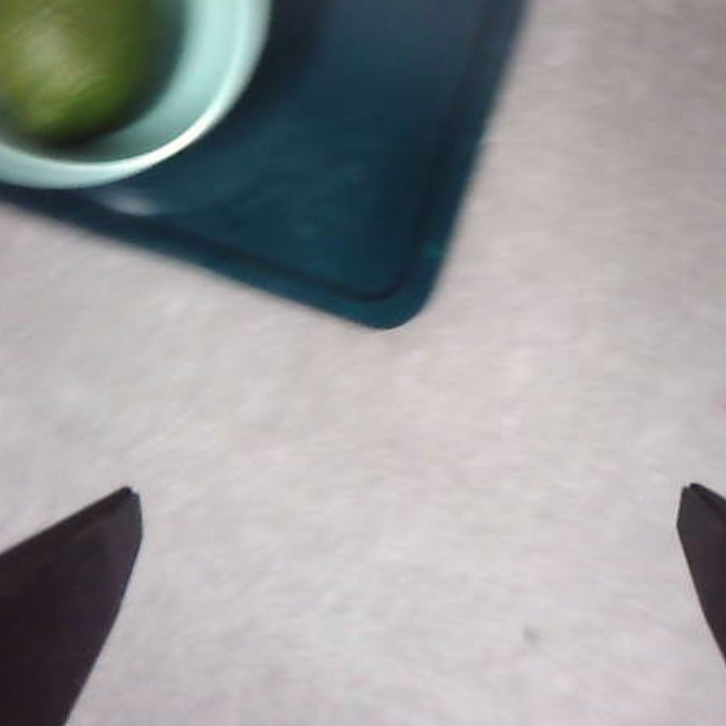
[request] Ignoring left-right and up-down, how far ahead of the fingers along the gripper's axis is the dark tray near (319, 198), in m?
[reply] 0.190 m
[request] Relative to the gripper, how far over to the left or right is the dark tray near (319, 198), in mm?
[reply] left 37 mm
